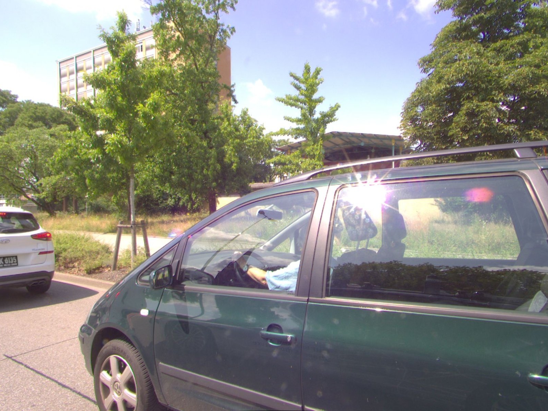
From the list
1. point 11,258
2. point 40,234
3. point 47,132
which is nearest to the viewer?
point 11,258

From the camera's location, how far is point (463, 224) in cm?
135

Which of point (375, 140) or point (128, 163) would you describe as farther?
point (375, 140)

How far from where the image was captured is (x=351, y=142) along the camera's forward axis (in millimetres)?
49093

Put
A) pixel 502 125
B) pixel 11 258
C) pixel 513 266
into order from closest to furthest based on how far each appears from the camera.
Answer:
pixel 513 266 → pixel 11 258 → pixel 502 125

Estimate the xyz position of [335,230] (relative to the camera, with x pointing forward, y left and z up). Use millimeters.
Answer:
(1572, -288, -114)

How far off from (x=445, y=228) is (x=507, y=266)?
148cm

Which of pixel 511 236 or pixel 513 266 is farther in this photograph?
pixel 513 266

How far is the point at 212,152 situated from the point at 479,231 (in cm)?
1892

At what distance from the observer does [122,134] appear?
701 centimetres

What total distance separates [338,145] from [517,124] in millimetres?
35521

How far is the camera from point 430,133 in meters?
15.6

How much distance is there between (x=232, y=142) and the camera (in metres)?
17.4

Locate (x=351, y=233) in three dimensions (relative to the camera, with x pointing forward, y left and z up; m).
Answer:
(1.67, -0.39, -0.14)

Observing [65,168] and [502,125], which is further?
[65,168]

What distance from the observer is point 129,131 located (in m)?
8.07

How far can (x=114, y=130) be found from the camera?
25.0 ft

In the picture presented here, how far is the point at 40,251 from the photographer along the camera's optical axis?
5969mm

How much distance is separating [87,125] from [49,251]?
8.73 feet

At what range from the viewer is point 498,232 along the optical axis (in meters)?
1.45

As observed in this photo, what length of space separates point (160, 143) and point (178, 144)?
514mm

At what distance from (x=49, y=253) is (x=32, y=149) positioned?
28138 mm

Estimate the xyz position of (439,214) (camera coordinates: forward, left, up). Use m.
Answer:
(1.39, -0.69, -0.04)
